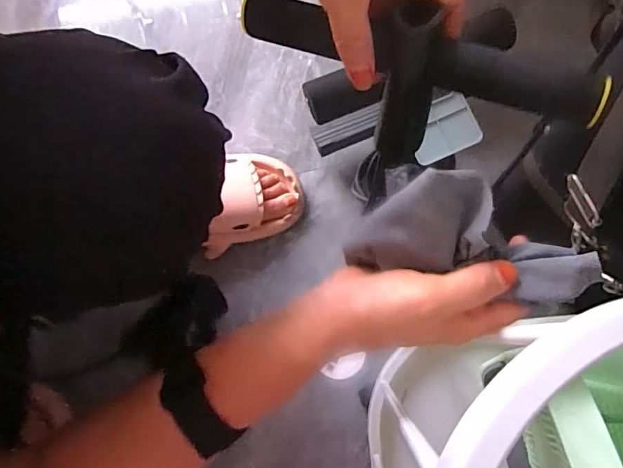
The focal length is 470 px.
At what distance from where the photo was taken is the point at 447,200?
25.8 centimetres

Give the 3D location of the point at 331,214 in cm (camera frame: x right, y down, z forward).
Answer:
(2.9, -2.8, 65.4)

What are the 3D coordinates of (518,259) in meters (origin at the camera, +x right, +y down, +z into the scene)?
(0.126, 0.015, 0.272)

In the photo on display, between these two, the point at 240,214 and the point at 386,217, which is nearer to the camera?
the point at 386,217

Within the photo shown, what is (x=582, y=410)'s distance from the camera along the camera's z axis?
0.29 metres

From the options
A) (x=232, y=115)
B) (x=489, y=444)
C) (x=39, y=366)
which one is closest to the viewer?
(x=489, y=444)

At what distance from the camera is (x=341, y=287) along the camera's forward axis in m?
0.28

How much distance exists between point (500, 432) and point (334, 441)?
0.47m

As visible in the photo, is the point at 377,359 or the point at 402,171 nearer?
the point at 402,171

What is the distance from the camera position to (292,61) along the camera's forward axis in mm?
693

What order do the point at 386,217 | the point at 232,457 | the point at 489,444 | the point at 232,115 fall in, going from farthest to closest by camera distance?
the point at 232,115 → the point at 232,457 → the point at 386,217 → the point at 489,444

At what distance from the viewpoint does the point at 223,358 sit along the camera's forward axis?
289mm

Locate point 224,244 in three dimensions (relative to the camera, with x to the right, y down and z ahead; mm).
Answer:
(-110, 14, 623)

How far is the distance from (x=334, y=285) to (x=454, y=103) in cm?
31.2

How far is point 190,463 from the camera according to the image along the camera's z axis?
1.017ft

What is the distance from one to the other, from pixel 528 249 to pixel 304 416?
407mm

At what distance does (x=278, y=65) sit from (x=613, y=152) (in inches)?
20.19

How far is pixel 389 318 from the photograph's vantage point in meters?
0.25

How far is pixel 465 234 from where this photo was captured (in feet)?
0.87

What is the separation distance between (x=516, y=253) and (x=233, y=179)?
1.331 ft

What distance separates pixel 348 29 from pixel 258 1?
0.256 feet

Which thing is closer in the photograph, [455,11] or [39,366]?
[455,11]

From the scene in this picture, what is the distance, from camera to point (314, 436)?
1.923 ft
